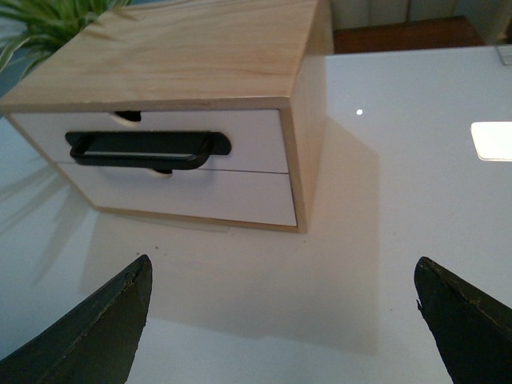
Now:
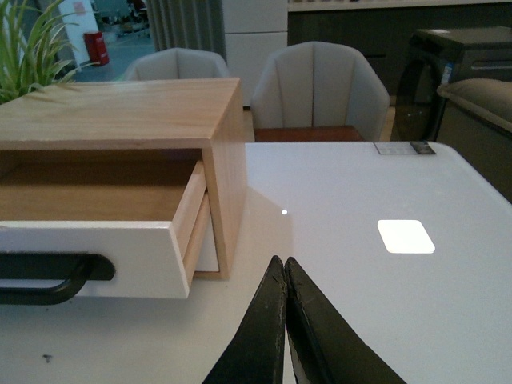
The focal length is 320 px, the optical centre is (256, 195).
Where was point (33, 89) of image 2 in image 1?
[89, 21]
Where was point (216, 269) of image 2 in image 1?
[294, 224]
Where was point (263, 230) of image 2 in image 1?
[345, 172]
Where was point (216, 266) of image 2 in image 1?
[294, 221]
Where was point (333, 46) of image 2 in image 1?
out of view
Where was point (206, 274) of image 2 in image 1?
[283, 228]
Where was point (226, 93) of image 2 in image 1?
[306, 11]
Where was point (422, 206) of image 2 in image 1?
out of view
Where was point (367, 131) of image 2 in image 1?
[485, 22]
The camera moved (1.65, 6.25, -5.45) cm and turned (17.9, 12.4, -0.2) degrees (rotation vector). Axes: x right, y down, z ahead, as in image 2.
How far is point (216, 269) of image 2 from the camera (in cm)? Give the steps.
Same point in image 1: (294, 224)
Lens distortion: small
With the camera's turn undone = (294, 224) rotated by (-17.9, -12.4, 0.2) degrees = (224, 332)
Shift in y = 332 - 269 = 63 px
Pixels from centre = 332 - 195 = 137 px
Depth = (focal length * move down - pixels from centre * move ahead) / shift = (320 * 6.25 - 137 * (-5.45)) / 63 = (2000 - (-746.65)) / 63 = 2746.65 / 63 = 43.6 cm
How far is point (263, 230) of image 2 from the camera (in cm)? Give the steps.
Same point in image 1: (345, 172)
Lens distortion: small
With the camera's turn undone = (345, 172) rotated by (-17.9, -12.4, 0.2) degrees = (274, 273)
Shift in y = 273 - 230 = 43 px
Pixels from centre = 273 - 195 = 78 px
Depth = (focal length * move down - pixels from centre * move ahead) / shift = (320 * 6.25 - 78 * (-5.45)) / 43 = (2000 - (-425.1)) / 43 = 2425.1 / 43 = 56.4 cm
